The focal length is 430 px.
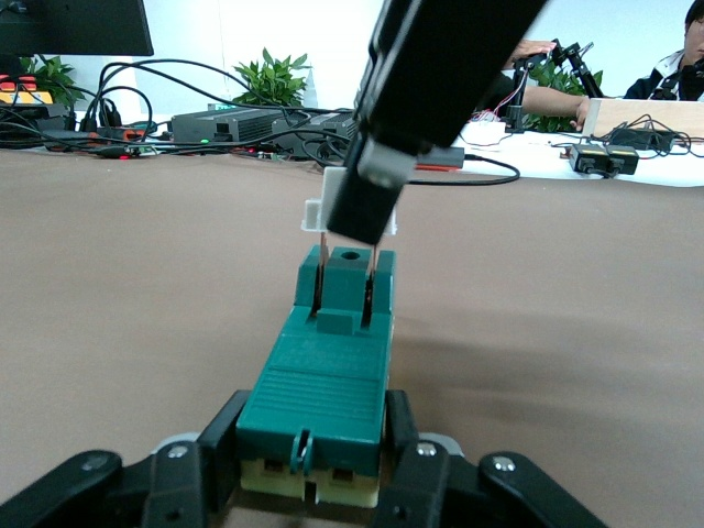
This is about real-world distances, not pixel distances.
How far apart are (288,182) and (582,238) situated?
0.33 meters

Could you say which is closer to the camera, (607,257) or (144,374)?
(144,374)

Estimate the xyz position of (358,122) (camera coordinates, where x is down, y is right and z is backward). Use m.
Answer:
(-0.050, 0.001, -0.146)

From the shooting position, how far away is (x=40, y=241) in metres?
0.33

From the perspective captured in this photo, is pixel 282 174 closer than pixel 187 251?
No

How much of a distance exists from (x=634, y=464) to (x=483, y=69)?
0.15 meters

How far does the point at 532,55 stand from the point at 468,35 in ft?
4.34

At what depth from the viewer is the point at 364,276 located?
0.18 m

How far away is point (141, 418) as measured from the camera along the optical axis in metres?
0.17

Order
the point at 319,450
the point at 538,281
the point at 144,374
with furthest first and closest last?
the point at 538,281, the point at 144,374, the point at 319,450

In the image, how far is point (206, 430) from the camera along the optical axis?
4.99 inches

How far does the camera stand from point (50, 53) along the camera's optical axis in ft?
2.51

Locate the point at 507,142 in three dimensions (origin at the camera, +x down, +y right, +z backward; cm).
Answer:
(-28.9, 34.8, -96.9)

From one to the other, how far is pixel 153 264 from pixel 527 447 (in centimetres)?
25.9

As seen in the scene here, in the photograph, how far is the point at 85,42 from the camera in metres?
0.75

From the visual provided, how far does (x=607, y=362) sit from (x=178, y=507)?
20.2cm

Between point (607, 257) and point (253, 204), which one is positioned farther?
point (253, 204)

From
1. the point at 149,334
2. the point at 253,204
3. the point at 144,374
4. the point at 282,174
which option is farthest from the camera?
the point at 282,174

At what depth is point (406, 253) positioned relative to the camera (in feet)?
1.08

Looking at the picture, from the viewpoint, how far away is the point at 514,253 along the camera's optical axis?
1.101 feet

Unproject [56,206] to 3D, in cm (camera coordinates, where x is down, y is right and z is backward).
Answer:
(-6.2, -29.3, -41.4)

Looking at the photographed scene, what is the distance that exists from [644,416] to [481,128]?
0.89 meters

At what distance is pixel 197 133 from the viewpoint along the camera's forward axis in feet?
2.33
